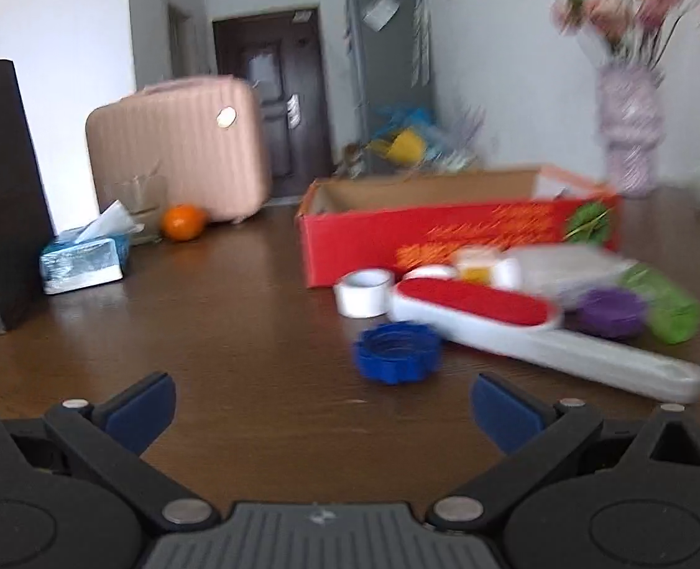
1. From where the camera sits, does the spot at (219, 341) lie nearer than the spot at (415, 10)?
yes
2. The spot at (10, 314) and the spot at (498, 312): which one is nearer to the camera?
the spot at (498, 312)
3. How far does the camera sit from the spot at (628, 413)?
~216 mm
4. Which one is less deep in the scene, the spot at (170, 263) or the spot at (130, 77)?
the spot at (170, 263)
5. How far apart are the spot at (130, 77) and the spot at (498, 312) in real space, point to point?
~2939 mm
